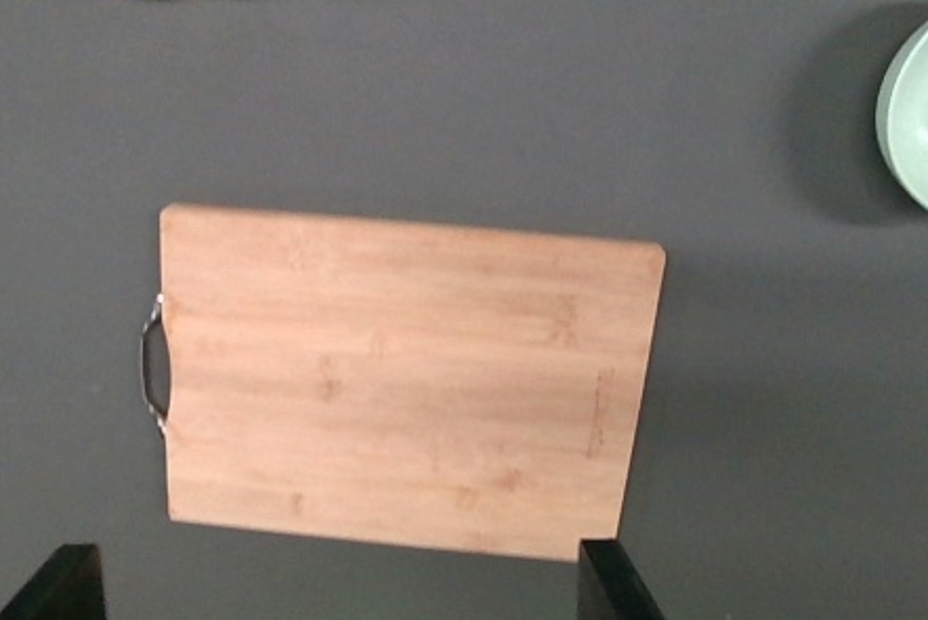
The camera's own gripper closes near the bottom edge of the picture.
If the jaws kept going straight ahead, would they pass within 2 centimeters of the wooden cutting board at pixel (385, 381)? nope
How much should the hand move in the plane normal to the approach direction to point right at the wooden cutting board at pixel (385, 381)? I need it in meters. right by 0.003 meters, down by 0.038 meters
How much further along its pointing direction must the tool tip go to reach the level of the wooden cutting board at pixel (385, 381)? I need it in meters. about 0.395 meters
